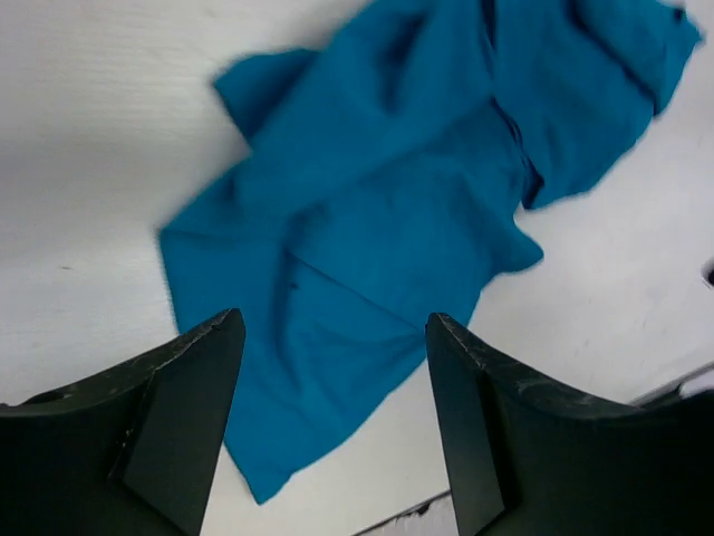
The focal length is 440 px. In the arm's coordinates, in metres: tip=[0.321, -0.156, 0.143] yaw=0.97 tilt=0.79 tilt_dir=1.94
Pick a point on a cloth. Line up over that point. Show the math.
Cloth: pixel (403, 140)
Spot straight below the gripper: (235, 254)
Gap right in the image ≈ 0.070 m
Gap up in the image ≈ 0.062 m
Image right, in the arm's axes = (cos(yaw), sin(yaw)) = (cos(0.97), sin(0.97)) = (0.565, 0.825)
Image up, in the arm's axes = (-sin(yaw), cos(yaw)) = (-0.825, 0.565)
Move = gap right × image right + gap up × image up = 0.070 × (0.565, 0.825) + 0.062 × (-0.825, 0.565) = (-0.012, 0.093) m
New position = tip + move = (0.321, -0.156) + (-0.012, 0.093) = (0.309, -0.063) m
Distance to move = √((-0.012)² + 0.093²) = 0.094 m
Lined up before moving (within 0.02 m)? 0.094 ≥ 0.02, so no
